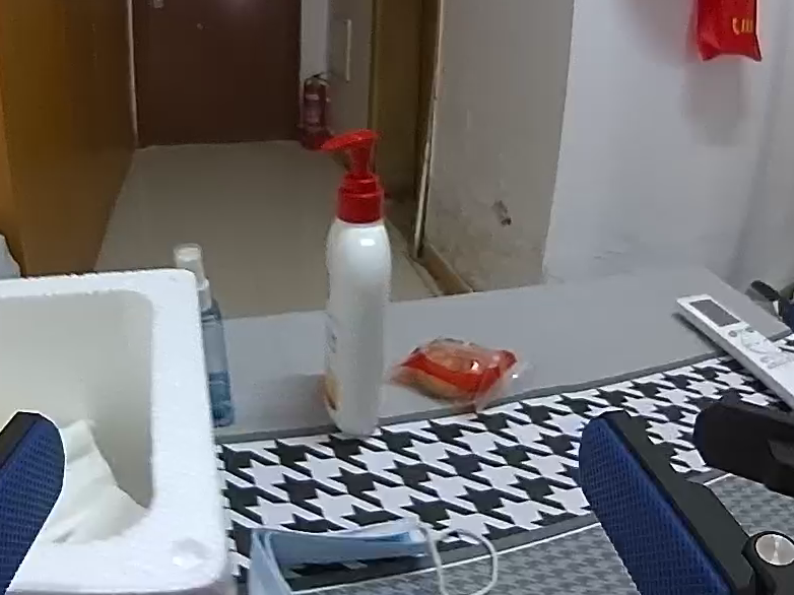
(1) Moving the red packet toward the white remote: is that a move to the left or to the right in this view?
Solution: Right.
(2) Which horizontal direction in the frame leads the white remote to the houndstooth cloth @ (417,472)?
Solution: Left.
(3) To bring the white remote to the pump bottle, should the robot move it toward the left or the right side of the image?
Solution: Left.
